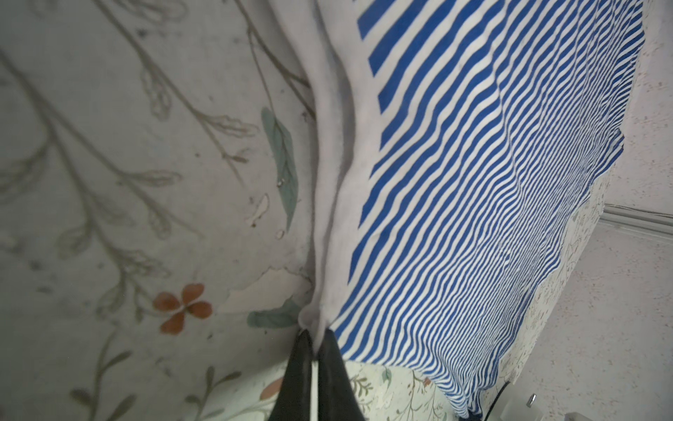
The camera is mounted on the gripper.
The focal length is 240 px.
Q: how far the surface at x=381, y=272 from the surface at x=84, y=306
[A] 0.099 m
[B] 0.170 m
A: A
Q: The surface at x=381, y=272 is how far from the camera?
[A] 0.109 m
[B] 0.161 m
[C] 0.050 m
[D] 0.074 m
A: A
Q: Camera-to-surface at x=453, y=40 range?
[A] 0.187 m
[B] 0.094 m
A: B
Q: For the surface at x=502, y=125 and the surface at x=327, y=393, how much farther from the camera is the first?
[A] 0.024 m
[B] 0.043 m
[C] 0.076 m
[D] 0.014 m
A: C
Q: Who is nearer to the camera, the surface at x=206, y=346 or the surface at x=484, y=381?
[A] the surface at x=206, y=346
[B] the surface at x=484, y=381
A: A
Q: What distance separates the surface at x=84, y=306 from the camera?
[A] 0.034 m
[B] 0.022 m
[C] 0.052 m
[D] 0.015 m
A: C
